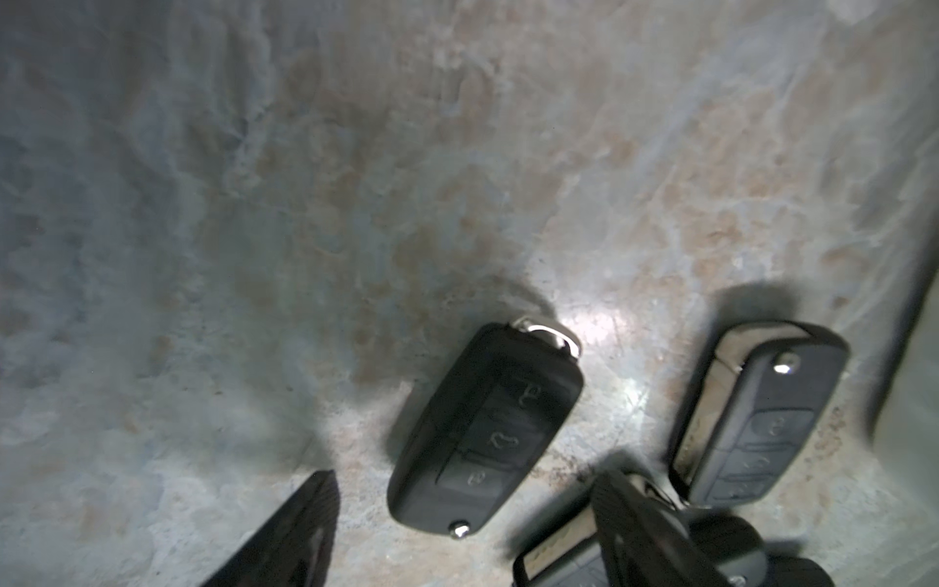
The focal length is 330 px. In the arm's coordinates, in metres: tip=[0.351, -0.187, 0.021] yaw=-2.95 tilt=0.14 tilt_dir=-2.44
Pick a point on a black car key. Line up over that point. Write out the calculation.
Black car key: pixel (485, 431)
Spot straight below the gripper: (464, 484)
Gap right in the image: about 0.005 m
Gap up in the image: about 0.021 m
Image right, in the arm's axes = (cos(yaw), sin(yaw)) = (cos(-2.95), sin(-2.95)) = (-0.982, -0.190)
Image up, in the arm's axes = (-sin(yaw), cos(yaw)) = (0.190, -0.982)
Move = gap right * image right + gap up * image up = 0.005 * (-0.982, -0.190) + 0.021 * (0.190, -0.982) = (-0.001, -0.022) m
New position = tip + move = (0.351, -0.187) + (-0.001, -0.022) = (0.350, -0.209) m
Length of the move = sqrt((-0.001)^2 + (-0.022)^2) = 0.022 m
Lined up to begin with (within 0.02 m)? 0.022 >= 0.02, so no
